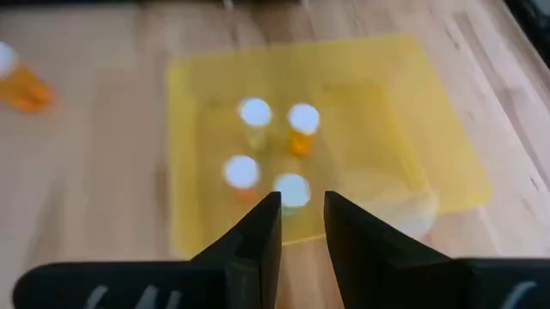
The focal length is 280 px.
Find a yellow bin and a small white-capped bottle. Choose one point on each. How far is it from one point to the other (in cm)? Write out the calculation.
Yellow bin: at (345, 129), depth ≈ 31.0 cm
Small white-capped bottle: at (292, 190), depth ≈ 21.1 cm
Difference in the image plane ≈ 8.3 cm
Depth difference = 31.0 - 21.1 = 9.9 cm
Straight-line distance = √(difference in the image plane² + depth difference²) = √(8.3² + 9.9²) = 12.9 cm
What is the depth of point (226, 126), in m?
0.303
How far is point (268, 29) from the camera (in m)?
0.362
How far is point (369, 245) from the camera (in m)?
0.065
